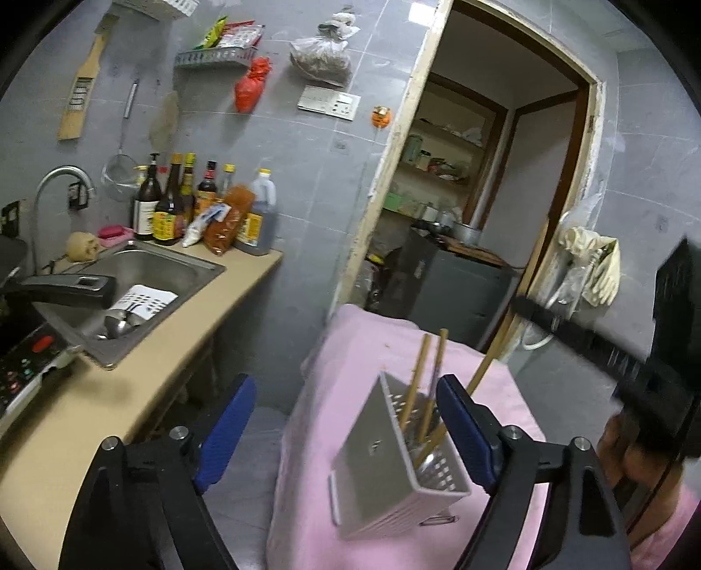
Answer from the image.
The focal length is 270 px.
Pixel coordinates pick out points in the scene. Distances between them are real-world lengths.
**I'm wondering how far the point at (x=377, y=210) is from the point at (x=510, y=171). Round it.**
1.40 m

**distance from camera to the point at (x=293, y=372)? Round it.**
1.07 m

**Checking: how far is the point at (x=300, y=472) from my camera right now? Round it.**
0.29 m

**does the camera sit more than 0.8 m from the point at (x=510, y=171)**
yes

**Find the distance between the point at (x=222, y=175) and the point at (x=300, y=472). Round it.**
0.84 m

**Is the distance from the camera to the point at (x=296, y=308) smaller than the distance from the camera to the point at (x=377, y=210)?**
no

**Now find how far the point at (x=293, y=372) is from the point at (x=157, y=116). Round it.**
1.10 m

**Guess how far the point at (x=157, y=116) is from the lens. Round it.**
0.54 m

